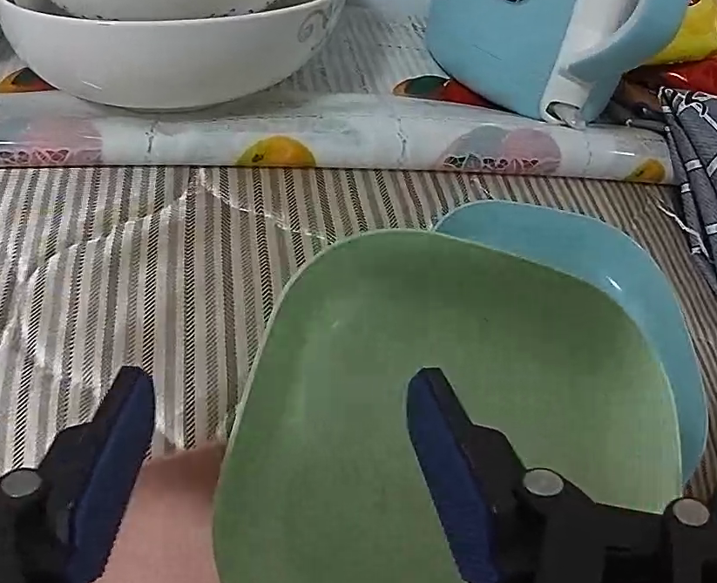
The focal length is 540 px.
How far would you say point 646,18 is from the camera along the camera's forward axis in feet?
0.705

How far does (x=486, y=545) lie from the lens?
0.247 ft

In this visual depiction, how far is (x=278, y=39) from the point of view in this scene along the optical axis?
212 mm

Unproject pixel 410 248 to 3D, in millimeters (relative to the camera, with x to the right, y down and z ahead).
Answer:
(17, -14, 174)

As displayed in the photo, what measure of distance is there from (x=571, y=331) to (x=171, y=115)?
204mm

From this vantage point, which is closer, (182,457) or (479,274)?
(182,457)

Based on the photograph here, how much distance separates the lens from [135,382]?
0.315 feet

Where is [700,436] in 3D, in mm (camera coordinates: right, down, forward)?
(155, 67, 199)

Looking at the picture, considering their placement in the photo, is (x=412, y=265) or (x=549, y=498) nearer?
(x=549, y=498)

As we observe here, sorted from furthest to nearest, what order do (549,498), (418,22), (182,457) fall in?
(418,22) → (182,457) → (549,498)

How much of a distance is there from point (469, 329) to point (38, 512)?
0.486 ft

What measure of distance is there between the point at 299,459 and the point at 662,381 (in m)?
0.126

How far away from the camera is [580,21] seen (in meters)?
0.262

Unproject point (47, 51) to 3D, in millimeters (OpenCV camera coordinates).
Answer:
(-133, -103, 187)

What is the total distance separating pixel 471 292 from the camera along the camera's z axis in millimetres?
182

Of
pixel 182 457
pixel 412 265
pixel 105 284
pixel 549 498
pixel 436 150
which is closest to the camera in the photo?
pixel 549 498

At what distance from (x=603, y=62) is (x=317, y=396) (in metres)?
0.236

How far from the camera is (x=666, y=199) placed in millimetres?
340

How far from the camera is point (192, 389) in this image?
0.626ft

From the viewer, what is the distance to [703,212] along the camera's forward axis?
299mm

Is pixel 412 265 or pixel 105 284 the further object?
pixel 105 284

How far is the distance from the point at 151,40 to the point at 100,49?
23 millimetres

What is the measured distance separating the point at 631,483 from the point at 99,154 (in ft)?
0.848
